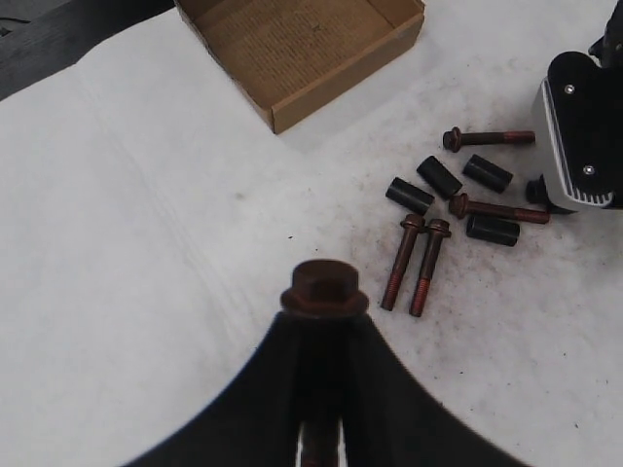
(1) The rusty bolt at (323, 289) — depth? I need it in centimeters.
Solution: 10.8 centimeters.
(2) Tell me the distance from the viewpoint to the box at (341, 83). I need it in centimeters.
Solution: 39.5 centimeters.
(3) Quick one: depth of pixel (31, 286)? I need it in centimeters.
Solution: 35.9 centimeters.
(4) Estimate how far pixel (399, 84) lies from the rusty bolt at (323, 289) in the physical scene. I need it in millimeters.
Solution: 341 millimeters.
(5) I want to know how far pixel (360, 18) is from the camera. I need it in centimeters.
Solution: 43.6 centimeters.
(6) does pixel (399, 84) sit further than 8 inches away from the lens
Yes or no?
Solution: Yes.
